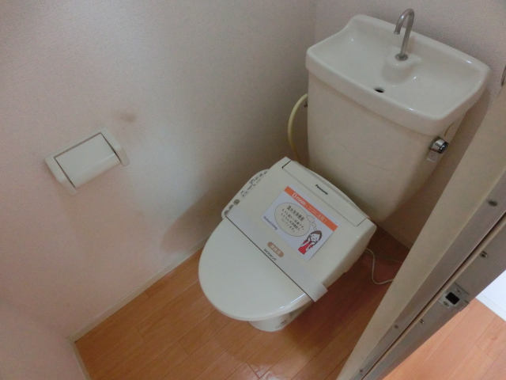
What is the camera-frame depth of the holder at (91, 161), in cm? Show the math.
Edges: (55, 179), (119, 144)
Physical size across the line of sight ≈ 18.2 cm
Size in pixels = sqrt((119 - 55)^2 + (179 - 144)^2) = 73 px
Focal length ≈ 350 px
Distance from the camera = focal length * physical size / size in pixels = 350 * 18.2 / 73 = 87.3 cm
